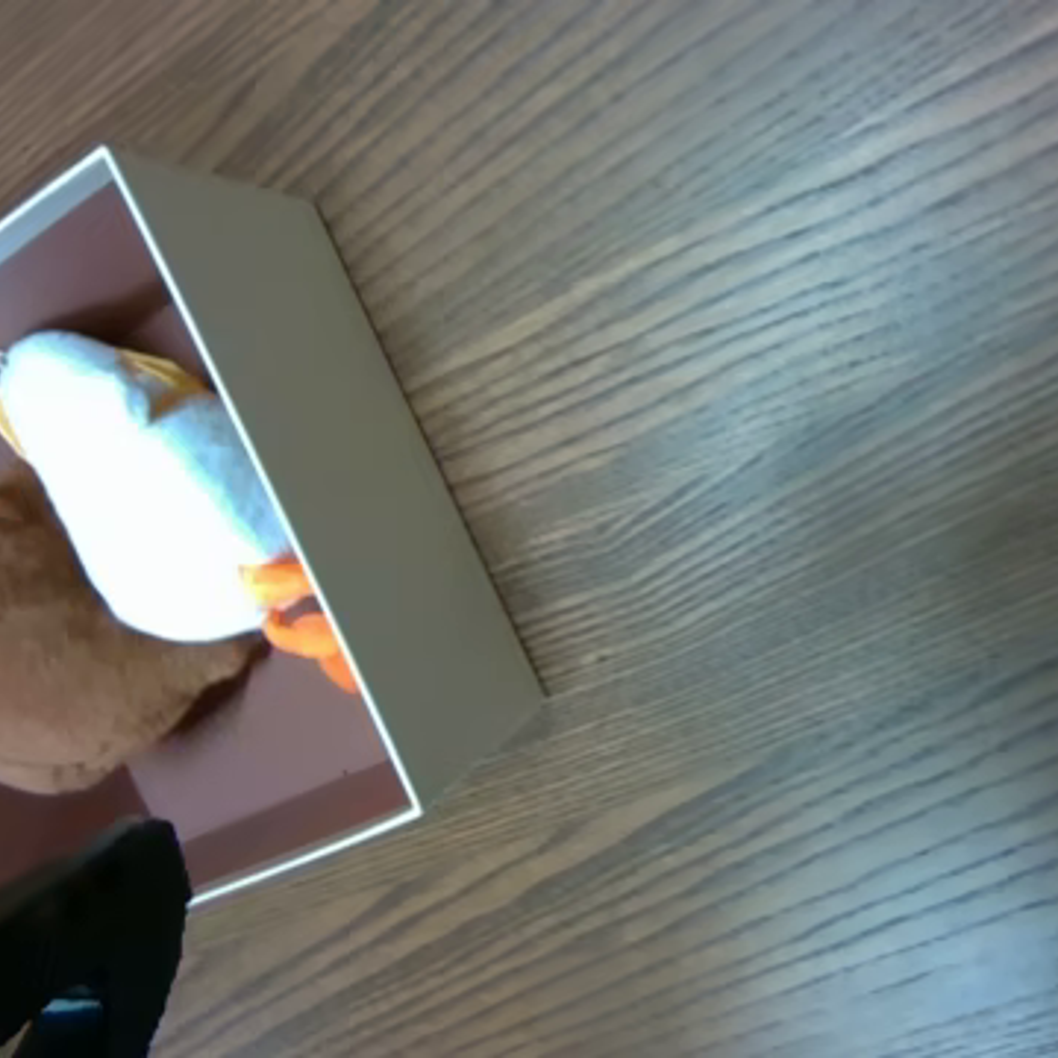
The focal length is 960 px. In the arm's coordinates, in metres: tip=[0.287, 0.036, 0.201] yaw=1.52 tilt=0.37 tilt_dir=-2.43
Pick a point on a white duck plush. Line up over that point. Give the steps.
White duck plush: pixel (119, 427)
Where the gripper would land: (806, 531)
Offset right in the picture: about -0.198 m
Offset up in the picture: about 0.032 m
Picture right, in the arm's axes = (cos(yaw), sin(yaw)) = (cos(1.52), sin(1.52)) = (0.051, 0.999)
Picture up, in the arm's axes = (-sin(yaw), cos(yaw)) = (-0.999, 0.051)
Move = offset right * picture right + offset up * picture up = -0.198 * (0.051, 0.999) + 0.032 * (-0.999, 0.051) = (-0.042, -0.196) m
Target = tip + move = (0.287, 0.036) + (-0.042, -0.196) = (0.245, -0.160) m
Length of the move = sqrt((-0.042)^2 + (-0.196)^2) = 0.200 m
Already lined up (within 0.02 m)? 0.200 >= 0.02, so no
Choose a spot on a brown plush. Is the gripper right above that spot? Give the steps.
Brown plush: pixel (48, 689)
Where the gripper would land: (806, 531)
Offset right in the picture: about -0.228 m
Offset up in the picture: about -0.051 m
Picture right, in the arm's axes = (cos(yaw), sin(yaw)) = (cos(1.52), sin(1.52)) = (0.051, 0.999)
Picture up, in the arm's axes = (-sin(yaw), cos(yaw)) = (-0.999, 0.051)
Move = offset right * picture right + offset up * picture up = -0.228 * (0.051, 0.999) + (-0.051) * (-0.999, 0.051) = (0.039, -0.230) m
Target = tip + move = (0.287, 0.036) + (0.039, -0.230) = (0.326, -0.194) m
Length of the move = sqrt(0.039^2 + (-0.230)^2) = 0.233 m
Lined up (within 0.02 m)? 0.233 >= 0.02, so no
